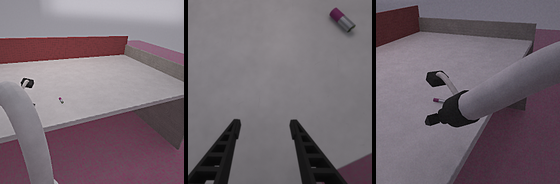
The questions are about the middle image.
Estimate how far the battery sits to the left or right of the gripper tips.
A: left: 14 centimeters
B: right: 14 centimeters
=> B: right: 14 centimeters
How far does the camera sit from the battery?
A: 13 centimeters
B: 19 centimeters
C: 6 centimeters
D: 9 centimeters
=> B: 19 centimeters
